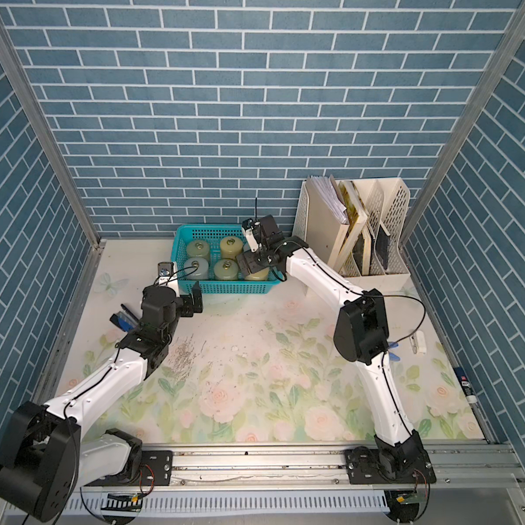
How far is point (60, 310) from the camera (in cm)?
103.8
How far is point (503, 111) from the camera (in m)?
0.80
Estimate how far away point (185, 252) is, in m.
1.09
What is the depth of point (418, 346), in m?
0.93
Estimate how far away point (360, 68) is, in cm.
81.5
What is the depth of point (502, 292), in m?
0.80
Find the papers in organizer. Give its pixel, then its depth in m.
(326, 187), 0.963 m
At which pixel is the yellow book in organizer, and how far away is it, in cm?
(352, 216), 94.4 cm
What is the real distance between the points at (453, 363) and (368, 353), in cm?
56.1
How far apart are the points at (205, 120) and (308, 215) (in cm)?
41.1
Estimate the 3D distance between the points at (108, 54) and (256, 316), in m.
0.81
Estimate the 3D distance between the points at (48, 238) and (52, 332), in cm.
29.2
